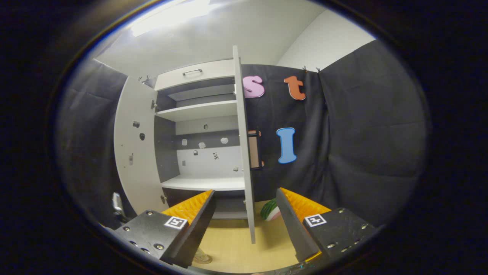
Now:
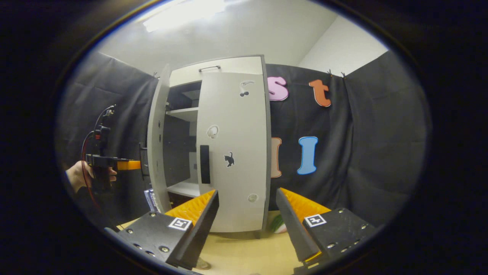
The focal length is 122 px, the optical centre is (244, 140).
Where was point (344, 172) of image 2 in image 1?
[325, 160]
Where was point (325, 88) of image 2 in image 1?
[300, 83]
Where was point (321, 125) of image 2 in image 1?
[298, 117]
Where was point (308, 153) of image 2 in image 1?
[287, 143]
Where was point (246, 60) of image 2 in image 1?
[226, 63]
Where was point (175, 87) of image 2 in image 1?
[162, 90]
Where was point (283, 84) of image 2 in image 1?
[260, 82]
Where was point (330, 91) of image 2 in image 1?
[305, 85]
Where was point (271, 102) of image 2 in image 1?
[248, 99]
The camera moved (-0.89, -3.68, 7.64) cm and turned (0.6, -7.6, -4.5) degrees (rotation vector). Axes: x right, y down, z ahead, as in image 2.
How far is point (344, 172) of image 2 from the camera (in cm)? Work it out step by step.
In image 1: (325, 160)
Lens distortion: too large to triangulate
Depth: about 74.7 cm
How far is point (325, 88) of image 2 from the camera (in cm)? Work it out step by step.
In image 1: (300, 83)
Lens distortion: too large to triangulate
Depth: about 76.8 cm
